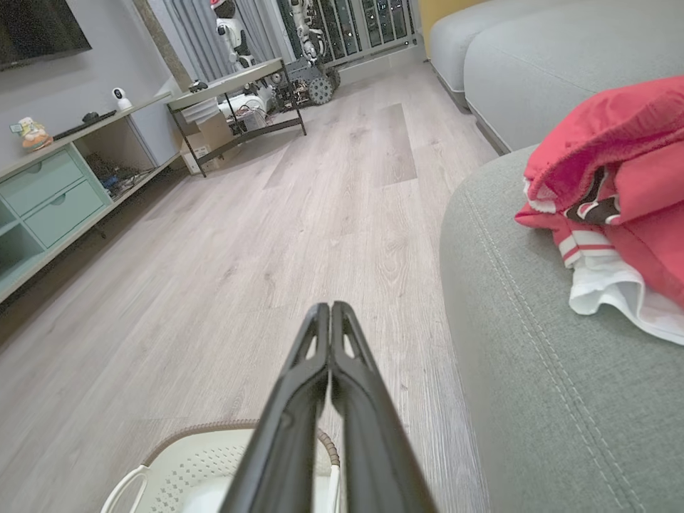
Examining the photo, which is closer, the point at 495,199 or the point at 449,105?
the point at 495,199

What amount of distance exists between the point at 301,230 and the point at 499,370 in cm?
102.4

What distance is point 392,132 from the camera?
6.081ft

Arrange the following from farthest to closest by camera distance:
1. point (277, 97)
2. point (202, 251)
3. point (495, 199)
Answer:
point (277, 97), point (202, 251), point (495, 199)

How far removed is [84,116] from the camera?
2065mm

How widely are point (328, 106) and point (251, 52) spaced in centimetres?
114.8

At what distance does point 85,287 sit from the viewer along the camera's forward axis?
143.3 cm

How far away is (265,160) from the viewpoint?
216.3 centimetres

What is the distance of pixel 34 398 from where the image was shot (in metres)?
0.933

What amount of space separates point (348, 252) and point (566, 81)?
2.089 ft

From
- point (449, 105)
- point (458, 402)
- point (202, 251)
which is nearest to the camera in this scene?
point (458, 402)

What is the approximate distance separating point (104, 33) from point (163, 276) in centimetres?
213.7

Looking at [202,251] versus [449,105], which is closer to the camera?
[202,251]

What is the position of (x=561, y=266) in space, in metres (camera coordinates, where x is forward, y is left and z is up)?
(0.287, -0.175, -0.008)

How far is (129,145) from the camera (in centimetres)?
203.6

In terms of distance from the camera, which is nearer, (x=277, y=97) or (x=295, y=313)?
(x=295, y=313)

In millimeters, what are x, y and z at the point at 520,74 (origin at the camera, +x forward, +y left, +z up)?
(891, -444, 453)

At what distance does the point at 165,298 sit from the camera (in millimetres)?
1152

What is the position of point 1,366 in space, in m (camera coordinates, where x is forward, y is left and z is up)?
(1.128, 1.157, -0.375)

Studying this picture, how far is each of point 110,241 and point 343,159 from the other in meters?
1.305

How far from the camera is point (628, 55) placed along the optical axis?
2.157ft

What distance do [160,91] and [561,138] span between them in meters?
3.207

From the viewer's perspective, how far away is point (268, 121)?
120.64 inches
